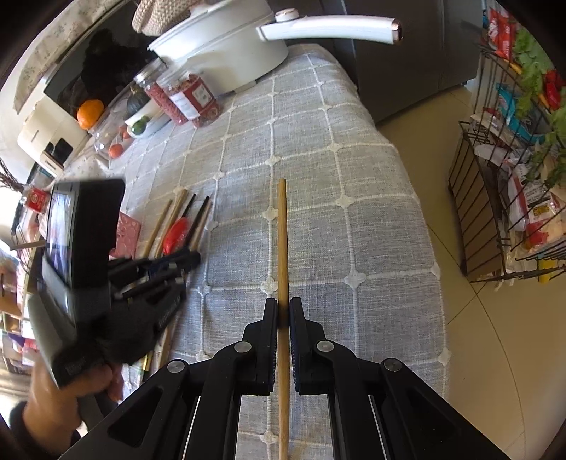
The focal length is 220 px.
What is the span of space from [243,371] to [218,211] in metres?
0.197

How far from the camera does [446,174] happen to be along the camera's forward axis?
0.448 m

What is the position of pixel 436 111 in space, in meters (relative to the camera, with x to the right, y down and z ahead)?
(0.535, -0.484, 0.509)

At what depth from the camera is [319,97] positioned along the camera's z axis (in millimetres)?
241

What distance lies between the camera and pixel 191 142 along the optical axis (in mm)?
303

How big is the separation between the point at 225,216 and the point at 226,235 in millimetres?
23

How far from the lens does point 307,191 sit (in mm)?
204

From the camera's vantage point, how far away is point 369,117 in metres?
0.216

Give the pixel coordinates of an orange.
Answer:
[90,113]

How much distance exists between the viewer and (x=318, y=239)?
0.185 meters

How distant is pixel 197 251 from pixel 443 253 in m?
0.493

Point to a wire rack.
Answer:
[495,219]

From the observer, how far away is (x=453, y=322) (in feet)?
1.167

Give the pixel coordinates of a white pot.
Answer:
(226, 46)

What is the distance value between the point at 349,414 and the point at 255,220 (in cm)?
19.0

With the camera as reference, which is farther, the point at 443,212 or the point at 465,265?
the point at 443,212

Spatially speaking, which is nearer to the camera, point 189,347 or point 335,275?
point 335,275

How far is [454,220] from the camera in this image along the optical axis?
0.411 meters

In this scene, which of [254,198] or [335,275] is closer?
[335,275]

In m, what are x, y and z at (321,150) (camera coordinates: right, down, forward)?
(0.040, -0.105, 0.215)
